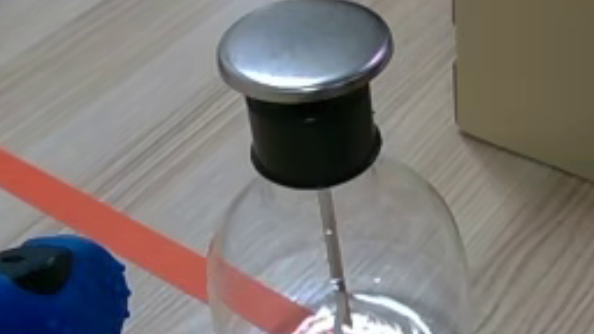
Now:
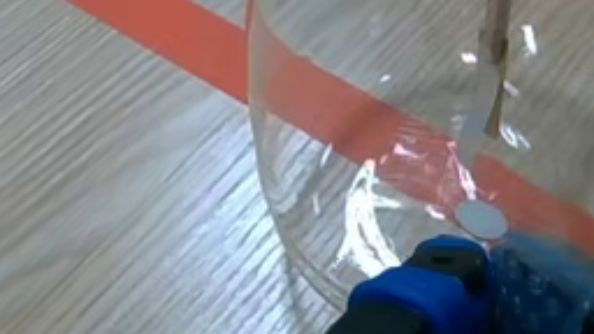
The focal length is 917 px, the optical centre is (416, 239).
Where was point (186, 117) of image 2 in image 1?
[190, 322]
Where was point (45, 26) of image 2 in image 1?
hidden
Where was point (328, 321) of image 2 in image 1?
out of view
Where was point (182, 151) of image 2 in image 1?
out of view
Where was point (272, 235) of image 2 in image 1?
out of view
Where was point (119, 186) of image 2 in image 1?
out of view
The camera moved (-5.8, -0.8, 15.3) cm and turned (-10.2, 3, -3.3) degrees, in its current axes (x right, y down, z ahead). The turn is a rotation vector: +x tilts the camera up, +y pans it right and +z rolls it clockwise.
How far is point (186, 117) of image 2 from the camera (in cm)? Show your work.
Same point in image 1: (190, 322)
Lens distortion: small
Corrected for the turn = (190, 322) rotated by (10.2, -3, 3.3) degrees = (138, 144)
Shift in x = 138 − 186 = -48 px
Pixels from centre = 138 − 416 = -278 px
Depth = (focal length × move right − pixels from centre × move ahead) / shift = (917 × (-5.8) − (-278) × 15.3) / (-48) = (-5318.6 − (-4253.4)) / (-48) = -1065.2 / (-48) = 22.2 cm
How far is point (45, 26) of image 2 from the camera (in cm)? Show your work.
Same point in image 1: hidden, so can't triangulate
Depth by eye ≈ 24.4 cm
